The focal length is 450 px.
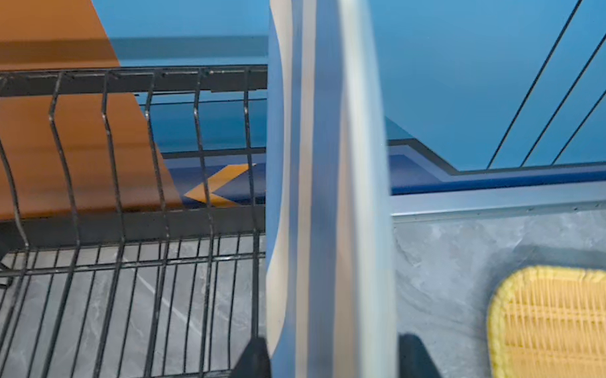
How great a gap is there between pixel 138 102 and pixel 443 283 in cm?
30.9

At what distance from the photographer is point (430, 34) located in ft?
0.996

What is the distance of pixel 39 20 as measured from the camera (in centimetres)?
28.0

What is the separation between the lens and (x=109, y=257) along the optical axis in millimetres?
447

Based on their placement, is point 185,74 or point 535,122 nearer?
point 185,74

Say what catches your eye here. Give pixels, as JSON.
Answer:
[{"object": "blue-and-white striped plate", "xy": [318, 62]}]

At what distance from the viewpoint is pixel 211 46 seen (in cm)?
30.2

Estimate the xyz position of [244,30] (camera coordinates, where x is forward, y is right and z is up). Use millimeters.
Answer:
(293, -39, 101)

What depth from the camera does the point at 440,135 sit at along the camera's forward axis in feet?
1.351

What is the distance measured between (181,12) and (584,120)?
37.2 centimetres

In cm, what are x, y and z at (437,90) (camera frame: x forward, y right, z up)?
(35.6, 11.3, 7.7)

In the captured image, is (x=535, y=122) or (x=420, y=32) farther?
(x=535, y=122)

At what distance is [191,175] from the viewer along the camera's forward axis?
1.446 ft

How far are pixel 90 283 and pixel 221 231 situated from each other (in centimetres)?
12.7

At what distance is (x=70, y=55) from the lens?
0.305 meters

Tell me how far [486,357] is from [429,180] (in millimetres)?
162

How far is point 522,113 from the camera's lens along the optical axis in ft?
1.283
